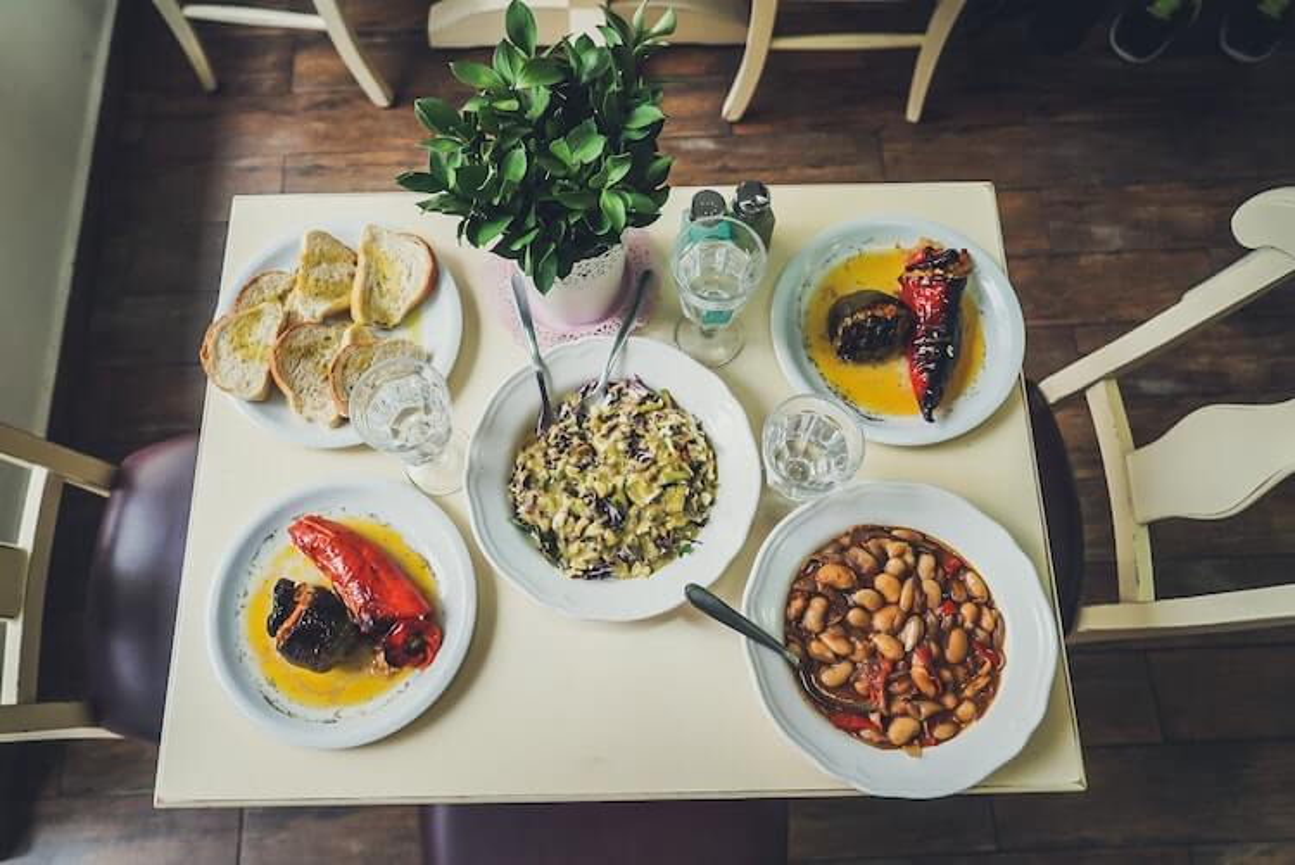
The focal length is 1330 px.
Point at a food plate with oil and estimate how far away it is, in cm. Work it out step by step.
Position in the image: (356, 675)
Opposite edges: (246, 713), (435, 506)
Size in the image = √((435 - 246)² + (713 - 506)²) = 280 px
Real size ≈ 24.0 cm
Distance = focal length × real size / size in the image = 1330 × 24.0 / 280 = 114.0 cm
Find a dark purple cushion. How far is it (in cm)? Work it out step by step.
Position in the image: (138, 587)
Opposite edges: (118, 732), (159, 442)
Size in the image = √((159 - 118)² + (732 - 442)²) = 293 px
Real size ≈ 29.5 cm
Distance = focal length × real size / size in the image = 1330 × 29.5 / 293 = 133.9 cm
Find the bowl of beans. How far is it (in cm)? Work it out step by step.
Position in the image: (900, 637)
Opposite edges: (803, 506), (993, 769)
Size in the image = √((993 - 803)² + (769 - 506)²) = 324 px
Real size ≈ 27.4 cm
Distance = focal length × real size / size in the image = 1330 × 27.4 / 324 = 112.5 cm
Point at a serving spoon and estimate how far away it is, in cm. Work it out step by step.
Position in the image: (770, 644)
Opposite edges: (686, 586), (865, 713)
Size in the image = √((865 - 686)² + (713 - 586)²) = 219 px
Real size ≈ 18.3 cm
Distance = focal length × real size / size in the image = 1330 × 18.3 / 219 = 111.1 cm
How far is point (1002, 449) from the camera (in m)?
1.201
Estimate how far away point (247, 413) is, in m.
1.199
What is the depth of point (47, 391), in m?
1.773
